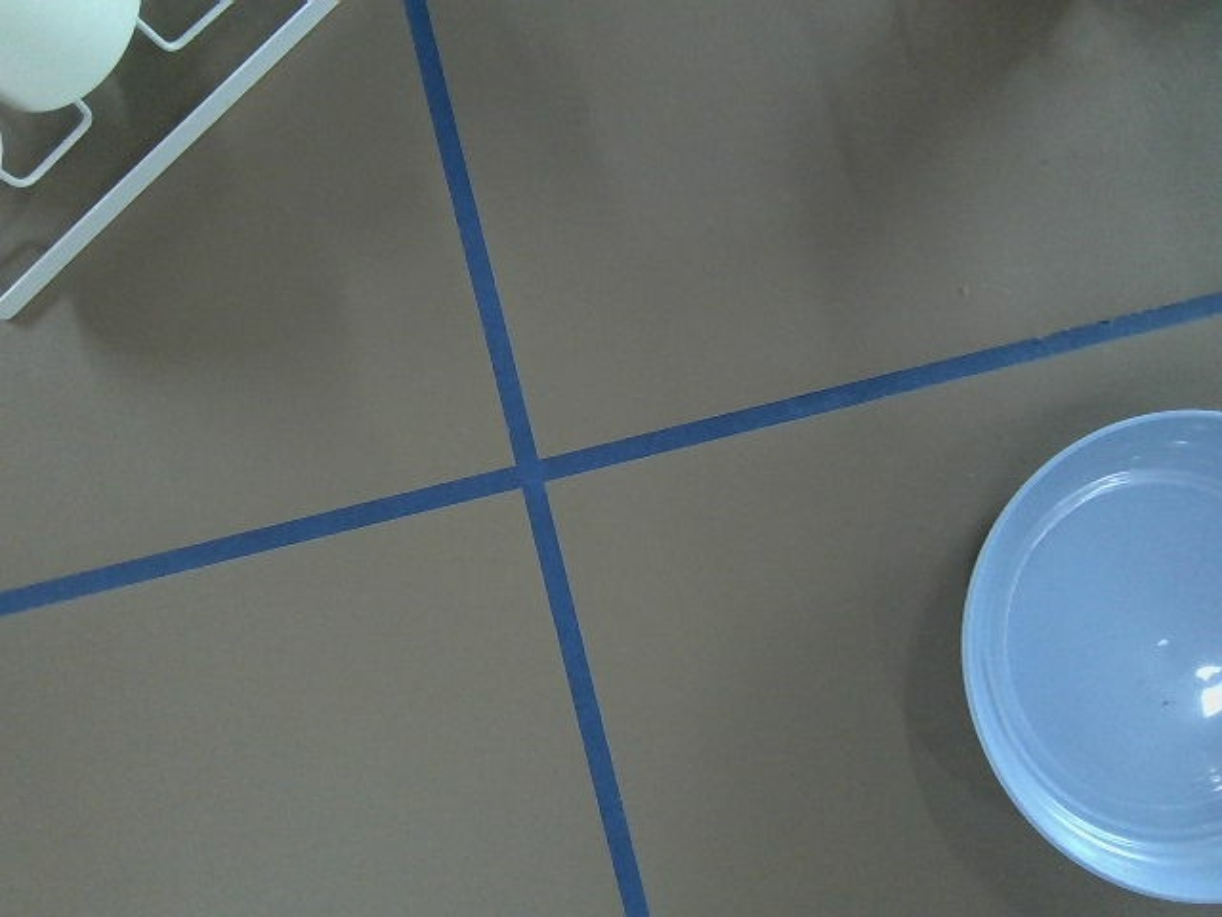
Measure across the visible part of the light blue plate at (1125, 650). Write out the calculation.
Real size ≈ 18.2 cm
Edge pixels: (1091, 434), (1091, 872)
Apparent size = 872 − 434 = 438 px
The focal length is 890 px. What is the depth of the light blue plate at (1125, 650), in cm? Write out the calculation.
Depth = focal length × real size / apparent size = 890 × 18.2 / 438 = 37.0 cm
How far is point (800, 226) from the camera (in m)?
0.39
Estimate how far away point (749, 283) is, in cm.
39.2
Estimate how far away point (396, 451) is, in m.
0.38
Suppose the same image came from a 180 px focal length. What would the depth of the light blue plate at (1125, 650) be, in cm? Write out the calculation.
Depth = focal length × real size / apparent size = 180 × 18.2 / 438 = 7.5 cm
